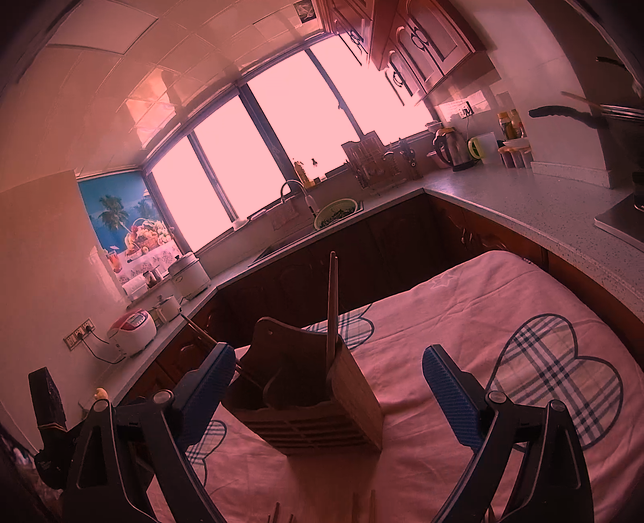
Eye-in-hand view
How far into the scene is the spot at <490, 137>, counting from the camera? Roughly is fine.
Close to 3 feet.

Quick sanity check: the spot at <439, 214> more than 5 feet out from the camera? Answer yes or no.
No.

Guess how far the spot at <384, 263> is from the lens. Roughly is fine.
It's roughly 5 feet from the lens.

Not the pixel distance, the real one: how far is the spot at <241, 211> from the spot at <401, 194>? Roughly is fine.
Looks like 5 feet.

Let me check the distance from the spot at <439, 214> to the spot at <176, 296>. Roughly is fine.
roughly 7 feet

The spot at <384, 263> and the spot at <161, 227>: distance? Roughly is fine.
I'd say 7 feet.

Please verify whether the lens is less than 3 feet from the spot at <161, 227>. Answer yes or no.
No.

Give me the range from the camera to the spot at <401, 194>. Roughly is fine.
4 feet, roughly.

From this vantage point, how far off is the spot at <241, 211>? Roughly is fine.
It's roughly 7 feet from the lens.

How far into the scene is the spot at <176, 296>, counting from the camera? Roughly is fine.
The depth is 6 feet.

